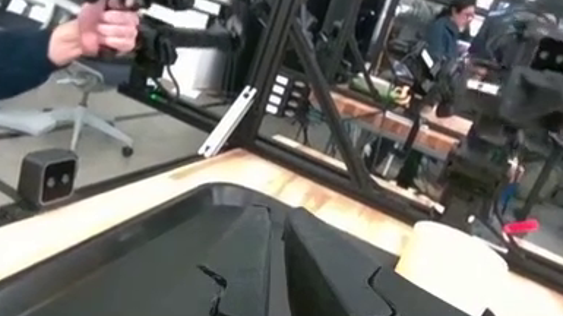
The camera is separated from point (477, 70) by 56.6 cm.
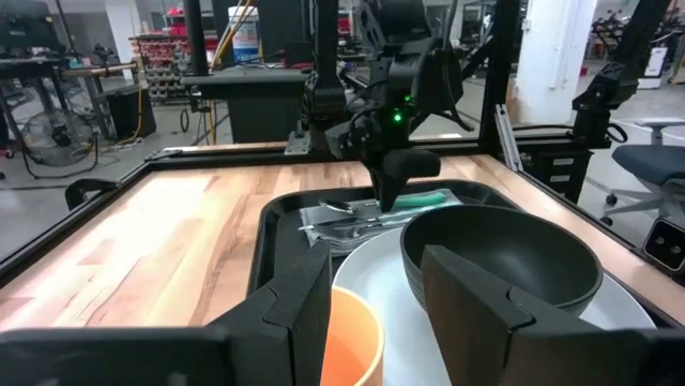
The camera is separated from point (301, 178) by 68.5 cm.
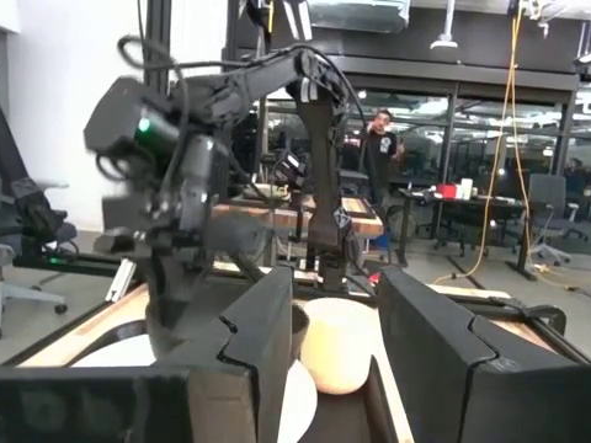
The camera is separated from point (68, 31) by 398.9 cm.
